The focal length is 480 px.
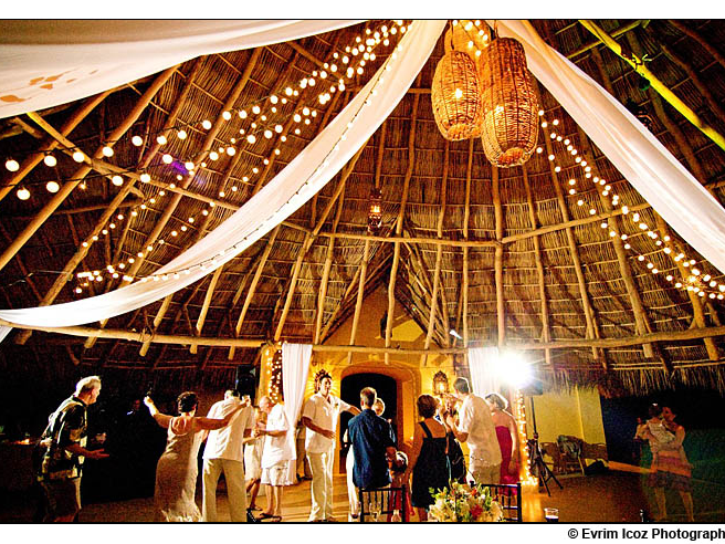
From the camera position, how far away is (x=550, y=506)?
18.4ft

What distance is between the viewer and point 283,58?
4.88 m

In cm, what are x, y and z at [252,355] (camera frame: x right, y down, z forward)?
(-185, 140, 808)

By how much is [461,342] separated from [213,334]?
404 cm

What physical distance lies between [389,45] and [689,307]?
4962 millimetres

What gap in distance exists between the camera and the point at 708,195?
252cm

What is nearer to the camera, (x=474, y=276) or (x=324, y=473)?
(x=324, y=473)

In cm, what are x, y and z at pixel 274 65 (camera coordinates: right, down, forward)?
(-90, -210, 491)

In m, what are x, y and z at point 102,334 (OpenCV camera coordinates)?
(-3.27, 0.78, 6.01)

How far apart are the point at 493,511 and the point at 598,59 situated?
14.1 feet

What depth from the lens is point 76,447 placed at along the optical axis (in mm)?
3285

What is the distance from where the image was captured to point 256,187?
5791mm

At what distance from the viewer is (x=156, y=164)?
4912 millimetres

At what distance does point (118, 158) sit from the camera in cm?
470

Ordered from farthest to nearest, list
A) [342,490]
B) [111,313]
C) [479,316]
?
[479,316] → [342,490] → [111,313]

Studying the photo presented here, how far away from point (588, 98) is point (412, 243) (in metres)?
5.05

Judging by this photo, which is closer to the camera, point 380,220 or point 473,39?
point 473,39

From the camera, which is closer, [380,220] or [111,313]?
[111,313]

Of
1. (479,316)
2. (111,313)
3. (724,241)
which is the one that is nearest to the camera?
(724,241)

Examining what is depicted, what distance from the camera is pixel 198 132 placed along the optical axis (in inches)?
197

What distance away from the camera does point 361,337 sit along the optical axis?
859 cm

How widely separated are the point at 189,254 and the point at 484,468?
2965mm

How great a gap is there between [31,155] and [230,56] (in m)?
1.92
